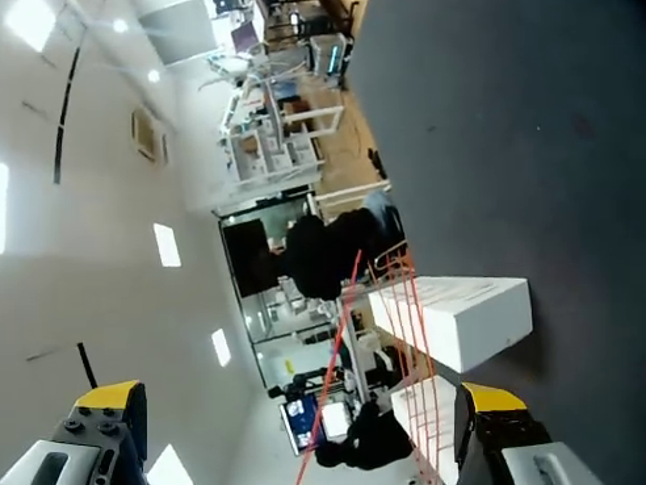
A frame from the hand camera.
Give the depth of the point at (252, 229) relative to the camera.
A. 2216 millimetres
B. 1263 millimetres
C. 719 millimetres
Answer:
A
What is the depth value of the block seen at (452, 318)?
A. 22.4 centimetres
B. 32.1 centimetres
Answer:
A
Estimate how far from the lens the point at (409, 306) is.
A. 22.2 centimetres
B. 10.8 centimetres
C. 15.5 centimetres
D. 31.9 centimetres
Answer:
D
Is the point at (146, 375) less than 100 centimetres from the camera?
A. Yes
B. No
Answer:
B
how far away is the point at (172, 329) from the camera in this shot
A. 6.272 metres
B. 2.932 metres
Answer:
B
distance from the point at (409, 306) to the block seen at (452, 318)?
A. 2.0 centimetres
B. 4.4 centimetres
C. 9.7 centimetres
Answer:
C
